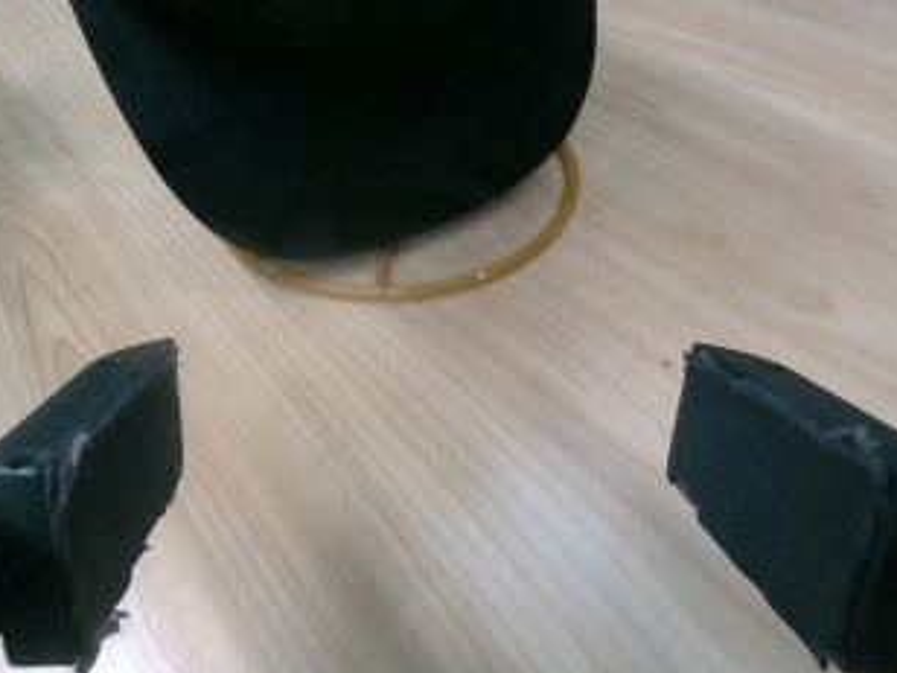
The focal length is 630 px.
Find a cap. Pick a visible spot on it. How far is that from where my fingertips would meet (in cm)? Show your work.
Where the fingertips would meet: pixel (412, 397), depth ≈ 11.2 cm
Cap: pixel (345, 100), depth ≈ 21.2 cm
Forward = object depth - fingertip depth = 21.2 - 11.2 = 10.0 cm
Right of the fingertips ≈ -1.5 cm
Down from the fingertips ≈ -9.2 cm
Straight-line distance = sqrt(forward^2 + right^2 + down^2) = sqrt(10.0^2 + (-1.5)^2 + (-9.2)^2) = 13.7 cm
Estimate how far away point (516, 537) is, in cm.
17.3
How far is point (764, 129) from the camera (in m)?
0.287
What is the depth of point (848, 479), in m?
0.065
